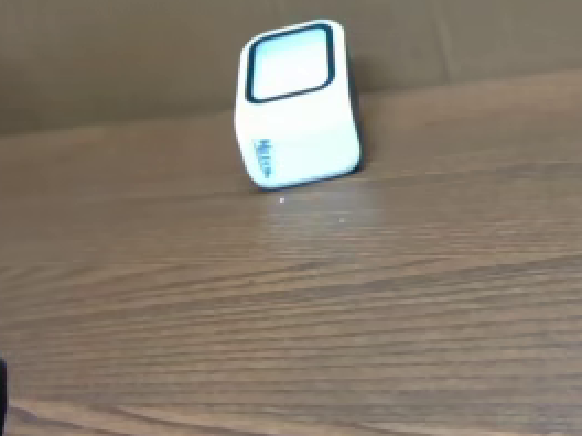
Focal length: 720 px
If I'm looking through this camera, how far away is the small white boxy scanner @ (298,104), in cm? 53.3 centimeters
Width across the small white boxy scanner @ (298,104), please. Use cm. 9.0 centimeters
